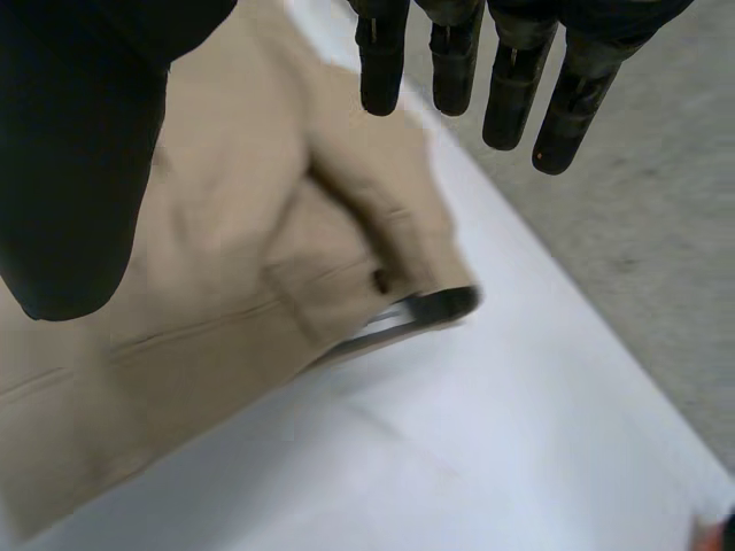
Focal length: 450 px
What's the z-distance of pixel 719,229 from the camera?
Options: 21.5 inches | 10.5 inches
21.5 inches
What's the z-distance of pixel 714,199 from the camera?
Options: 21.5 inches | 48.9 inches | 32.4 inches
21.5 inches
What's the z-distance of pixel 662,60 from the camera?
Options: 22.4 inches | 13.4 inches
22.4 inches
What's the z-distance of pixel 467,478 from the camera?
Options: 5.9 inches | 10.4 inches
10.4 inches
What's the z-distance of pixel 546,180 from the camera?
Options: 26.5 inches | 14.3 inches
26.5 inches
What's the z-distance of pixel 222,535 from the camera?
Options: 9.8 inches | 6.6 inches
6.6 inches
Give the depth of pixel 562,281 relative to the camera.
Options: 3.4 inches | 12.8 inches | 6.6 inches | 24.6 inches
24.6 inches
